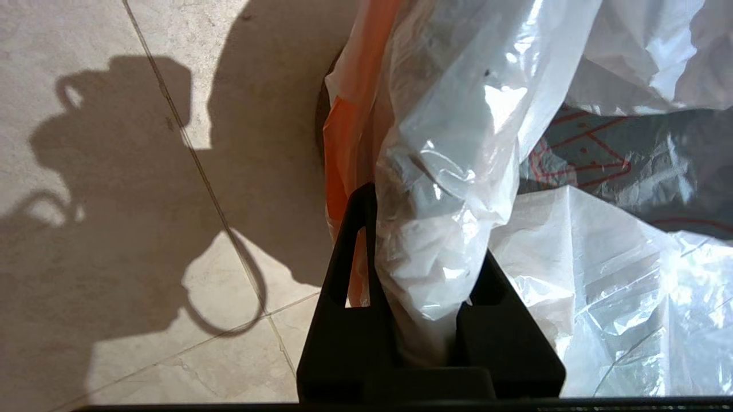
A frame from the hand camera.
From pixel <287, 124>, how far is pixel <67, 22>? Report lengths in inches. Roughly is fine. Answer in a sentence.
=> Pixel <287, 124> and pixel <67, 22> are 6 in apart.
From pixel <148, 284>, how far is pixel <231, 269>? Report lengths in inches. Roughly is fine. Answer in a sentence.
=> Pixel <148, 284> and pixel <231, 269> are 3 in apart.
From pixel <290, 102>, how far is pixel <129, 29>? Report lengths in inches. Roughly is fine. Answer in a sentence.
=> Pixel <290, 102> and pixel <129, 29> are 5 in apart.
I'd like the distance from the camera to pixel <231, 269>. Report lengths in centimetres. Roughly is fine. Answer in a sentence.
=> From the viewpoint of this photo, pixel <231, 269> is 34 cm away.
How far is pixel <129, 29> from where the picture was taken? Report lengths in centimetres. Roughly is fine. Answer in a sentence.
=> Measured from the camera, pixel <129, 29> is 26 cm away.
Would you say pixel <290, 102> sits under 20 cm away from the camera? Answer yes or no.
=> no
